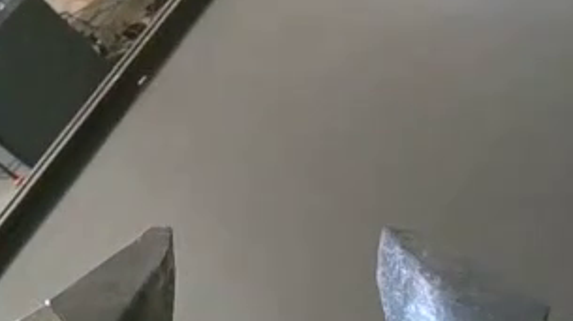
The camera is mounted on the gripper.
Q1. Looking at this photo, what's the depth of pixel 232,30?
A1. 452 millimeters

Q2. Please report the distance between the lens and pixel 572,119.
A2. 228 millimeters

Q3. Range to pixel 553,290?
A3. 192 millimeters

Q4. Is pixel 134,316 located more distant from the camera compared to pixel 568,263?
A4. no

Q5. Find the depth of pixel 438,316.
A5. 85 millimeters

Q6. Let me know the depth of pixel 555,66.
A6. 249 millimeters

